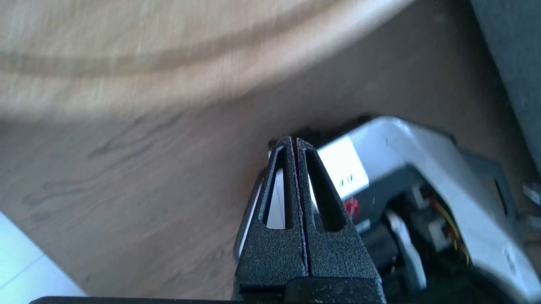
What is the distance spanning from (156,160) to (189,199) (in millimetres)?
136

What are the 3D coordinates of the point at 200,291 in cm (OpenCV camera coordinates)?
(-20.8, 40.2, 80.7)

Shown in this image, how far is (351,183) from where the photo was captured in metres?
0.483

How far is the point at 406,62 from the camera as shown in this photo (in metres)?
0.703

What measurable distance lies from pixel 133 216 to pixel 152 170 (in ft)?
0.463

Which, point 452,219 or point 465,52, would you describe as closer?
point 452,219

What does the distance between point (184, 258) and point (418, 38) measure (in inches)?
34.00

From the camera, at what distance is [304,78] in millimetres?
685

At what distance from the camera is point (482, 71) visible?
2.389 feet

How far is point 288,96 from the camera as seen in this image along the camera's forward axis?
69.3 centimetres

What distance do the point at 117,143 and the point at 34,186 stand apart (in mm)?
238

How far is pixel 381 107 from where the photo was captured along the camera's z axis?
726 millimetres

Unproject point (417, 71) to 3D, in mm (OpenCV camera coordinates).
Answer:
(384, -223, 711)

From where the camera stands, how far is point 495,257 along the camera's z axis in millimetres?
523

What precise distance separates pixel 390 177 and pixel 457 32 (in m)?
0.491

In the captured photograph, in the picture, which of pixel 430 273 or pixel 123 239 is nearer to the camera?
pixel 430 273

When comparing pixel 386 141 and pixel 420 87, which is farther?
pixel 420 87

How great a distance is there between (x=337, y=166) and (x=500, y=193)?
14.41 inches

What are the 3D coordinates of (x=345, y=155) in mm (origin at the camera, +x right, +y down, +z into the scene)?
(129, -1, 470)

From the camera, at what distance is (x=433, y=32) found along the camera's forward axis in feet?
2.267

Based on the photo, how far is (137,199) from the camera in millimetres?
724
